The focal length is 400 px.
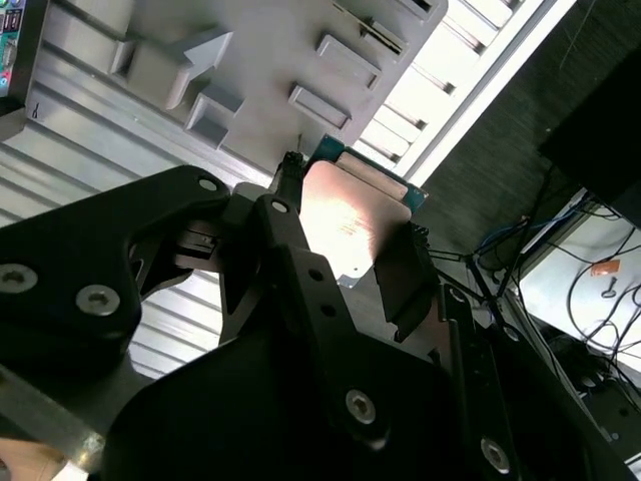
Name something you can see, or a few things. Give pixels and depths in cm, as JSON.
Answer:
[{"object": "cpu", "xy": [351, 214], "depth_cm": 14.6}]

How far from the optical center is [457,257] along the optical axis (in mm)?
1381

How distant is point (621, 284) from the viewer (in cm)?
137.1

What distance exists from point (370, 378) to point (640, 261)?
5.404ft

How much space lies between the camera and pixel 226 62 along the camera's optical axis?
34.4 centimetres

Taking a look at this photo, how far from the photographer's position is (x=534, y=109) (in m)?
1.190

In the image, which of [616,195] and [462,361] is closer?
[462,361]

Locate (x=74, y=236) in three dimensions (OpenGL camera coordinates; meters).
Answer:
(-0.044, 0.000, -0.072)

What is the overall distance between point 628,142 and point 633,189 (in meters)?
0.142

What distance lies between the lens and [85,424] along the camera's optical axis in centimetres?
5.6

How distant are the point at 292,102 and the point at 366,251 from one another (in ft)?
0.772

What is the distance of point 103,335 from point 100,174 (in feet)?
1.340

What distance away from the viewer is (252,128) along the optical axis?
0.375 meters

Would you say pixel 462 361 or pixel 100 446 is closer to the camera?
pixel 100 446

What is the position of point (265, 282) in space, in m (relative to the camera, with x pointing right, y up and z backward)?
(-0.012, -0.010, -0.091)

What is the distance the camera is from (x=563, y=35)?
1077mm

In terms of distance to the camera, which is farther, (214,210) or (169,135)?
(169,135)

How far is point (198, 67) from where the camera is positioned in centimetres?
28.9
